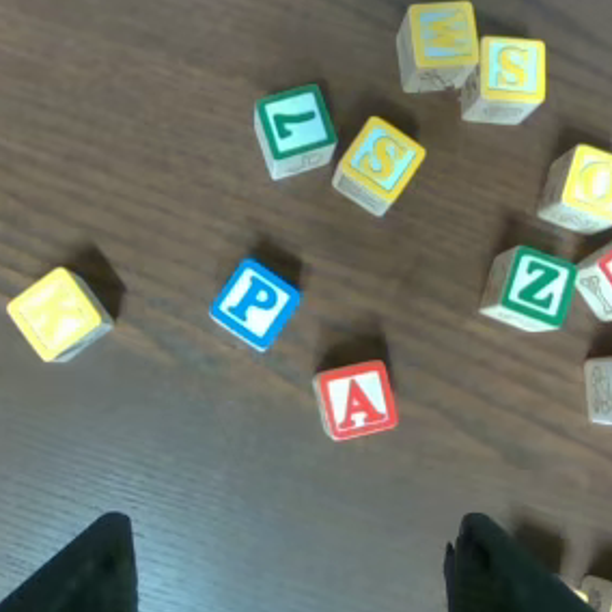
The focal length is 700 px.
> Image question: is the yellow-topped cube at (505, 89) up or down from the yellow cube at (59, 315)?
up
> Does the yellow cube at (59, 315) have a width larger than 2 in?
No
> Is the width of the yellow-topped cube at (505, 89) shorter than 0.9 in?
No
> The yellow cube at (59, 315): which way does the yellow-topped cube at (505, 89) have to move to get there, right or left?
left
